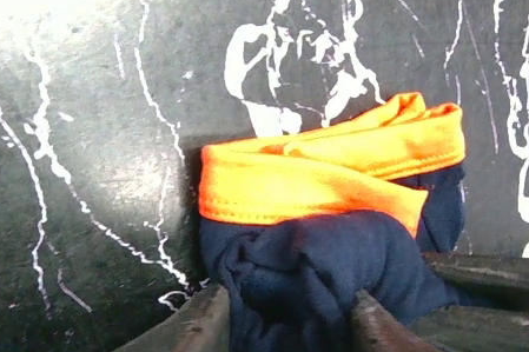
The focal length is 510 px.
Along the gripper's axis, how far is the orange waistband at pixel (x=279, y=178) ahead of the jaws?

19 mm

